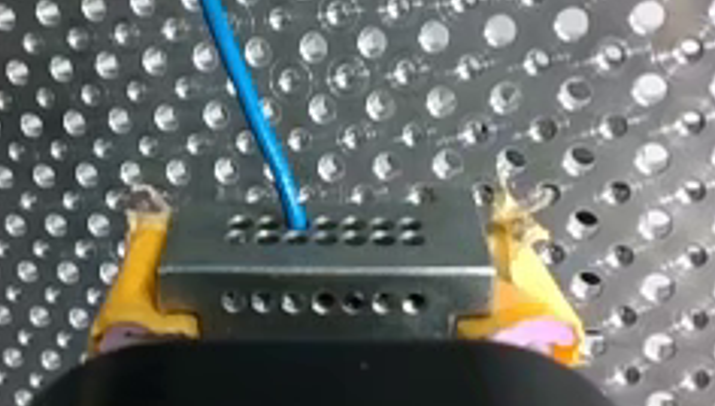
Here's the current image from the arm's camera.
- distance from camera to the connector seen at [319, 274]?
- Around 11.5 centimeters
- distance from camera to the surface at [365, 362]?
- Around 8.8 centimeters
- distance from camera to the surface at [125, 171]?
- Around 33.8 centimeters
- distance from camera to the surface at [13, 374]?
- Around 39.2 centimeters
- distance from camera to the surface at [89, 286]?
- Around 36.1 centimeters
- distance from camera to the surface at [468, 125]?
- Around 28.6 centimeters
